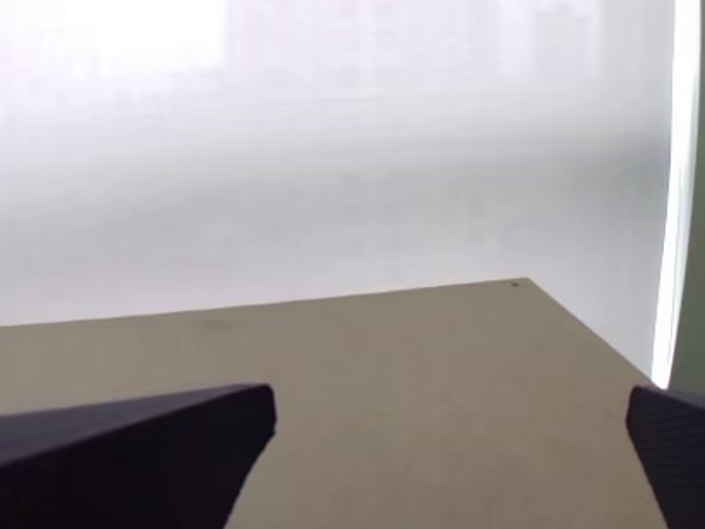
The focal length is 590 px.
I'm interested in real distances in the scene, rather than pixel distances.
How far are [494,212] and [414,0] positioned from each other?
253 mm

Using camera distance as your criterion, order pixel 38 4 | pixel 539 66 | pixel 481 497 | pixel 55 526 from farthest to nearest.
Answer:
pixel 539 66, pixel 38 4, pixel 481 497, pixel 55 526

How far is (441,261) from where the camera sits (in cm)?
66.2

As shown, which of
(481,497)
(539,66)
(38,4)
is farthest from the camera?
(539,66)

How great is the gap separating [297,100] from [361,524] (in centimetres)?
43.3

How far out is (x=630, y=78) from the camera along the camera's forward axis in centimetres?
63.3

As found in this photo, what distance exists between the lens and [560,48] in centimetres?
61.1

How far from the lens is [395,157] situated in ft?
2.037

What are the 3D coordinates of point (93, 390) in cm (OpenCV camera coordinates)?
(-21.0, 10.0, 43.4)

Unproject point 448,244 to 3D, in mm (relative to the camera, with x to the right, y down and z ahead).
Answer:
(108, -22, 657)

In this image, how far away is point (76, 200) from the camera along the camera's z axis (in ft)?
1.907

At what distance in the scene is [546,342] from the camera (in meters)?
0.471

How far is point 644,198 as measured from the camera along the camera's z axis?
684 mm

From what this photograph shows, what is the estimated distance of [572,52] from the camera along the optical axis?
2.013 feet

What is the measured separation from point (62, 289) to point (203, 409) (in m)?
0.598

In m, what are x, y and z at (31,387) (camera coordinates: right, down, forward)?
(-0.276, 0.103, 0.440)

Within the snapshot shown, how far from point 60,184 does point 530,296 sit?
0.510 m

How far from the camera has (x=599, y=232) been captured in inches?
27.00

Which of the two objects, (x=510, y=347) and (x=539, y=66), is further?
(x=539, y=66)

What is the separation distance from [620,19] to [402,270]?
0.399 m

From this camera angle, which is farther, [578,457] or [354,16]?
[354,16]

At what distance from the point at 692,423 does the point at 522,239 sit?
2.019 ft

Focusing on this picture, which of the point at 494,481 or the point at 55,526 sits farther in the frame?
the point at 494,481
